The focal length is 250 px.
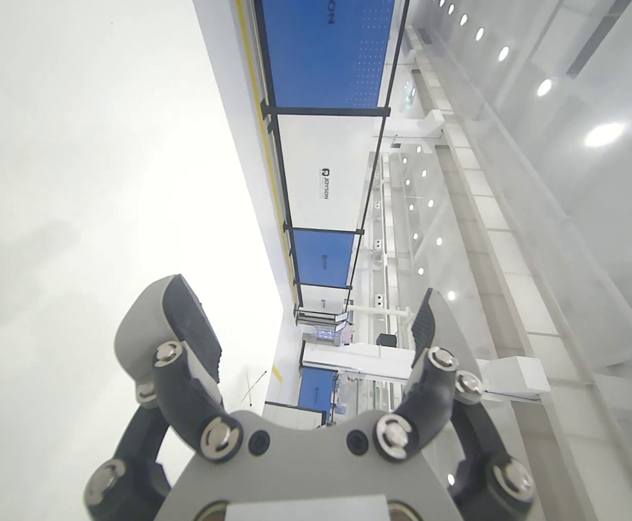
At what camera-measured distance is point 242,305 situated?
550 mm

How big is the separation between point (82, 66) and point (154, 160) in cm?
9.1

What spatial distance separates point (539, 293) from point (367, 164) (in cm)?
261.8

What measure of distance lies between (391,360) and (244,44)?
417.4 cm

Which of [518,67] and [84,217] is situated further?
[518,67]

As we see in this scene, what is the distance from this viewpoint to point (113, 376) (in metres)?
0.223

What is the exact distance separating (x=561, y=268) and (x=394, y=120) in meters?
3.760

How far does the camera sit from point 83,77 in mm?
181

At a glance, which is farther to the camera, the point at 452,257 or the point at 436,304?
the point at 452,257

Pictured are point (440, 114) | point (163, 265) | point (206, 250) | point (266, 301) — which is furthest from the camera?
point (440, 114)

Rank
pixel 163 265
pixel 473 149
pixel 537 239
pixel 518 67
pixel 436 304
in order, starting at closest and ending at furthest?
pixel 436 304 < pixel 163 265 < pixel 537 239 < pixel 518 67 < pixel 473 149

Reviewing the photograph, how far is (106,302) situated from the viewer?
212mm

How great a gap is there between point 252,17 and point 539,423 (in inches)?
182.83

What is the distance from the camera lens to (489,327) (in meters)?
3.252

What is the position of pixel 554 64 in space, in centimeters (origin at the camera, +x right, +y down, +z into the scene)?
(273.7, -226.1, 276.3)

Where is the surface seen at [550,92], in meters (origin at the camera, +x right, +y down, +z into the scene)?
(2.728, -1.968, 2.821)

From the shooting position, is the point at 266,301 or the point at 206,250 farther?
the point at 266,301

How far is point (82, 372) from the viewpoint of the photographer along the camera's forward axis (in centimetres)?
19.1

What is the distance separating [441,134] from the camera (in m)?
4.814

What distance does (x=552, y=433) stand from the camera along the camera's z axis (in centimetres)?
232.4

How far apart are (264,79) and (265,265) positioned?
1937 mm

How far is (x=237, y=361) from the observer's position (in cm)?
55.6

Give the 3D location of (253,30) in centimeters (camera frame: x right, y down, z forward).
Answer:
(-44.7, -164.2, 174.2)
